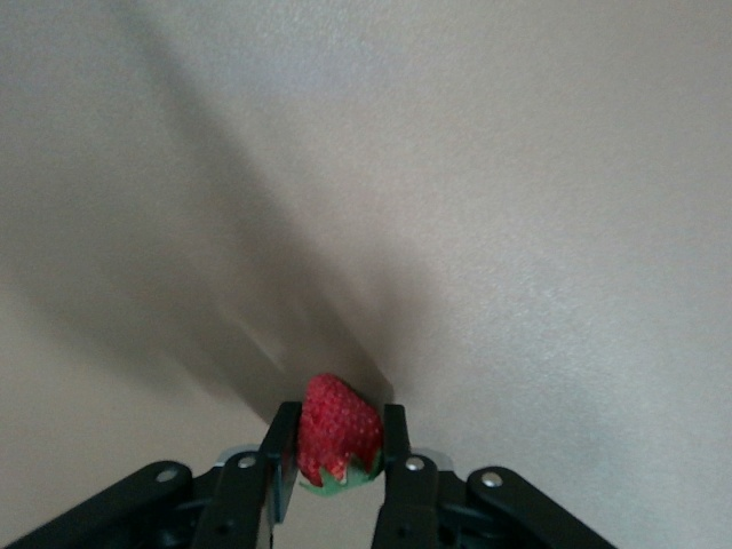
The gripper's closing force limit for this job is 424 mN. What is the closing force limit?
The closing force limit is 424 mN.
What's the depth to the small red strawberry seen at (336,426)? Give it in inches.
5.3 in
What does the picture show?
A black gripper holds a red strawberry with green leaves above a plain, pale surface with a shadow across it.
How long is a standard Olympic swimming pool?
A standard Olympic swimming pool is 50 metres long.
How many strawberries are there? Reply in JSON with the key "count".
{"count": 1}
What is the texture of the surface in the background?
Smooth and mostly plain
